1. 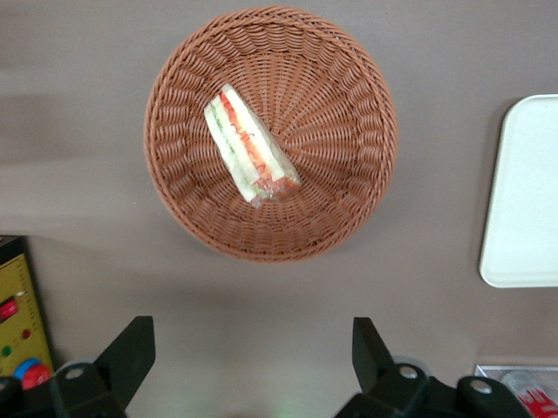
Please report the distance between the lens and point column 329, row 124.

41.8cm

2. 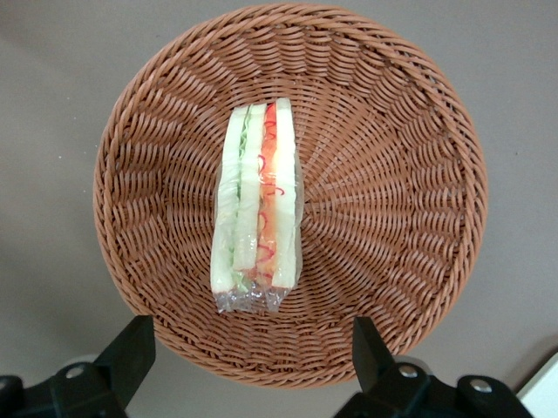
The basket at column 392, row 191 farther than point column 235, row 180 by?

6.5cm

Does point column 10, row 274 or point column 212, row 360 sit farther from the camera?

point column 10, row 274

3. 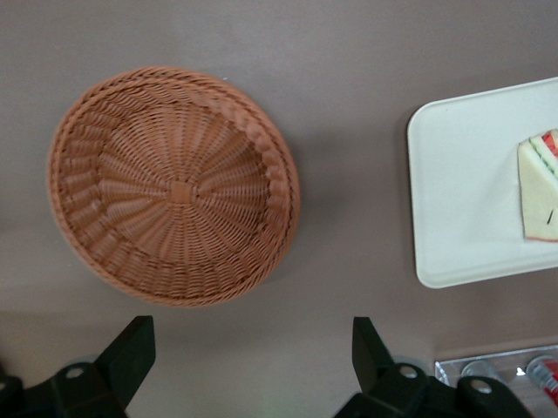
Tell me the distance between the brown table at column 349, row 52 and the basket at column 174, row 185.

26.6cm

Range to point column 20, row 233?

46.4cm

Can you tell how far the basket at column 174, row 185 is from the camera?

42.9cm

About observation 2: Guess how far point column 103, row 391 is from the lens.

9.4cm

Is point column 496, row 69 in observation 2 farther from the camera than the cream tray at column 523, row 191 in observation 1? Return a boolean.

false

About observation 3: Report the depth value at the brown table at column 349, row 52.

39.5cm

